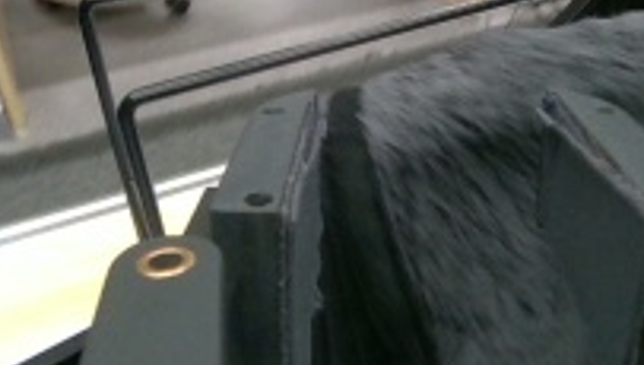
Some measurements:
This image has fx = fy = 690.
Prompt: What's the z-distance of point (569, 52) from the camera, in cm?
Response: 14.4 centimetres

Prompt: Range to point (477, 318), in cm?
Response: 12.8 centimetres

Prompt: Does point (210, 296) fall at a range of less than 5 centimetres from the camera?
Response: Nope

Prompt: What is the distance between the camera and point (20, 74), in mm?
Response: 1630 millimetres

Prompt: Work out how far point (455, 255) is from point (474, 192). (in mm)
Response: 12 millimetres

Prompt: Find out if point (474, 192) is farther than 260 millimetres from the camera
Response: Nope

